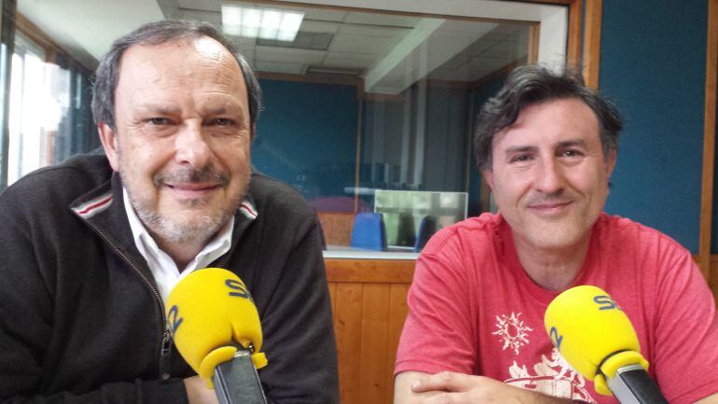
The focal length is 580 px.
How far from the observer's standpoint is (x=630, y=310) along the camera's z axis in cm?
132

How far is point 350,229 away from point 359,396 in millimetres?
956

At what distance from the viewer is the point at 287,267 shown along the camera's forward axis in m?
1.34

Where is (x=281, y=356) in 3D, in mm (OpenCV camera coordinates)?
(-165, 329, 1228)

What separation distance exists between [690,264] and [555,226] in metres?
0.35

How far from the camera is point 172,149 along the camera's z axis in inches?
45.9

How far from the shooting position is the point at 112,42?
127cm

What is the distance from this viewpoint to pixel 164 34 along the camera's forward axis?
1.21 meters

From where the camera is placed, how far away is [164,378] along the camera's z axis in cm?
119

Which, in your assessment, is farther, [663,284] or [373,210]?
[373,210]

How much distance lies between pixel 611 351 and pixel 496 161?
0.74 meters

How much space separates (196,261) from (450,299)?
58cm

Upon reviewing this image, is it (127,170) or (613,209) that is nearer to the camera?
(127,170)

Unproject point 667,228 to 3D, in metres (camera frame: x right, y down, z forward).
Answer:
(1.51, 0.13, 2.83)

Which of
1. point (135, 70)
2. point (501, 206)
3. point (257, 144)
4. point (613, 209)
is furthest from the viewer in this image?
point (257, 144)

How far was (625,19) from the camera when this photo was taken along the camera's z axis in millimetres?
2768

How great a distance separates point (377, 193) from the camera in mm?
3639

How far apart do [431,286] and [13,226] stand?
0.89 metres

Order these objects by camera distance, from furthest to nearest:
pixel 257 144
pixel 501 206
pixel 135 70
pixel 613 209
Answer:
pixel 257 144
pixel 613 209
pixel 501 206
pixel 135 70

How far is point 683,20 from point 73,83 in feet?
10.2

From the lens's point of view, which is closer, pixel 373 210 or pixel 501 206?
pixel 501 206

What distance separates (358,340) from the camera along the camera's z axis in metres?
2.74

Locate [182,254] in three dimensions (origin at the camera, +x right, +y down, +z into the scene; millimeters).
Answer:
(-395, 117, 1293)
